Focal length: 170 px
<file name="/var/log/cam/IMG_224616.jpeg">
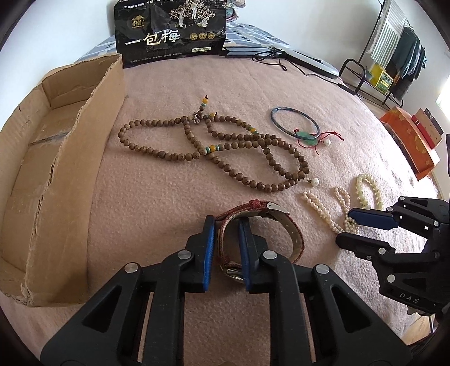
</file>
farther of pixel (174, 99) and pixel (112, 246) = pixel (174, 99)
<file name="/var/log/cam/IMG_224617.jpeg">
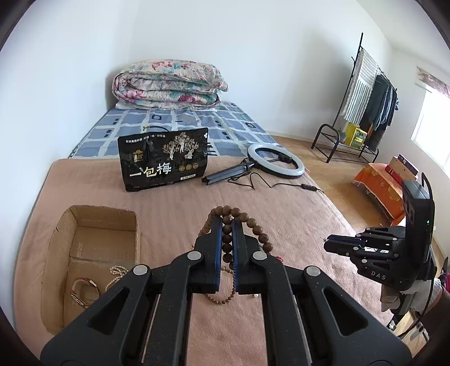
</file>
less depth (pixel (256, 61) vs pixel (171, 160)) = pixel (171, 160)
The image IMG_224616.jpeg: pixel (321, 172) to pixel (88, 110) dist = 9 inches
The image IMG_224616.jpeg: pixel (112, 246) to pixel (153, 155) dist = 3 inches
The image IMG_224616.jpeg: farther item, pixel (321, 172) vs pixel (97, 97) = pixel (321, 172)
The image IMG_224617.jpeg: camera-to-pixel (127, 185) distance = 15 inches
